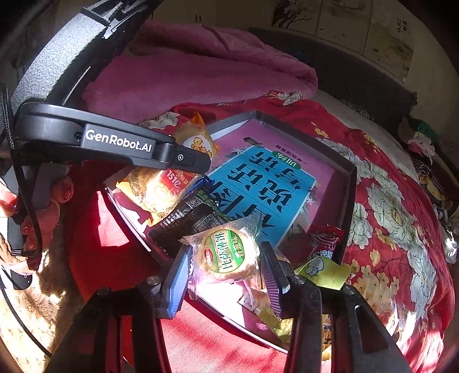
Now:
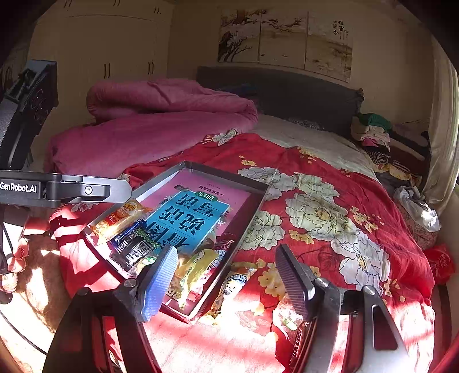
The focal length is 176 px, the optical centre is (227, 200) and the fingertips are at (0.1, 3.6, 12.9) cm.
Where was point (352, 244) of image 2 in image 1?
[420, 259]
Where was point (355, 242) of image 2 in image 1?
[421, 257]
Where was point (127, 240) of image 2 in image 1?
[183, 209]
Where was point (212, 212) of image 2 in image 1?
[298, 183]
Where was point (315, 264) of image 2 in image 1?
[396, 275]
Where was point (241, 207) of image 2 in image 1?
[329, 185]
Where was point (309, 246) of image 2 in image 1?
[393, 252]
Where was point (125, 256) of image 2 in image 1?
[181, 238]
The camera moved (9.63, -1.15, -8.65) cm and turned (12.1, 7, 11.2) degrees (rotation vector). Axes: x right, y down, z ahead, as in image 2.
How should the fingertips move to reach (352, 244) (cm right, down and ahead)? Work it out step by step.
Same point in image 1: (420, 259)
Lens distortion: too large to triangulate
Estimated depth ~ 25.0 cm
Right of the camera ~ 22.4 cm
Down from the camera ~ 7.8 cm
From the fingertips = (right, down, depth) - fingertips = (22.4, 7.8, 25.0) - (0.1, 3.6, 12.9) = (22.3, 4.2, 12.1) cm
Is that point where the fingertips would close? no
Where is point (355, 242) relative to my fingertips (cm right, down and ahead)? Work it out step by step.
Same point in image 1: (421, 257)
Lens distortion: too large to triangulate
Estimated depth ~ 25.3 cm
Right of the camera ~ 23.2 cm
Down from the camera ~ 7.5 cm
From the fingertips = (right, down, depth) - fingertips = (23.2, 7.5, 25.3) - (0.1, 3.6, 12.9) = (23.1, 3.9, 12.4) cm
Is that point where the fingertips would close? no
